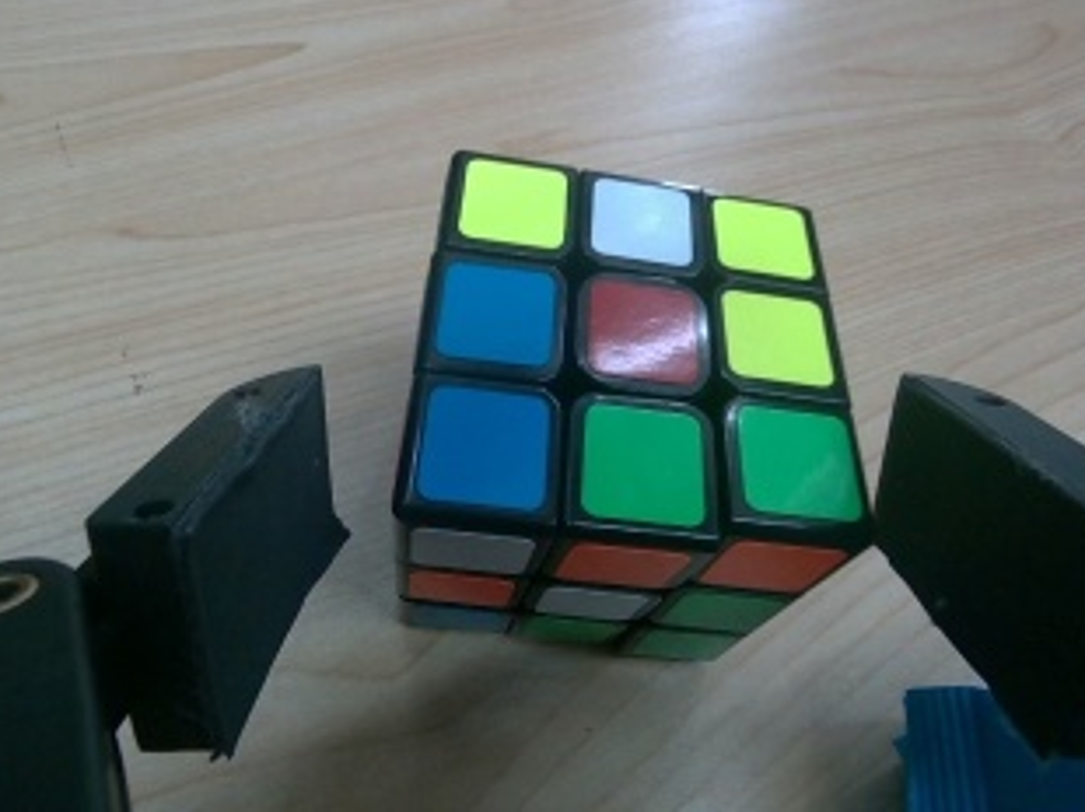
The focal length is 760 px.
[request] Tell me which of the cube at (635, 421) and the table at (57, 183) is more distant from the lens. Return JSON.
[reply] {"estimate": "table"}
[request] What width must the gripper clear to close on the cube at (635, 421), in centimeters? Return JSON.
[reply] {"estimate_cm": 4.8}
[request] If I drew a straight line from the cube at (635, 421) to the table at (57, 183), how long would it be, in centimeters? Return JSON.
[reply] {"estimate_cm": 15.5}
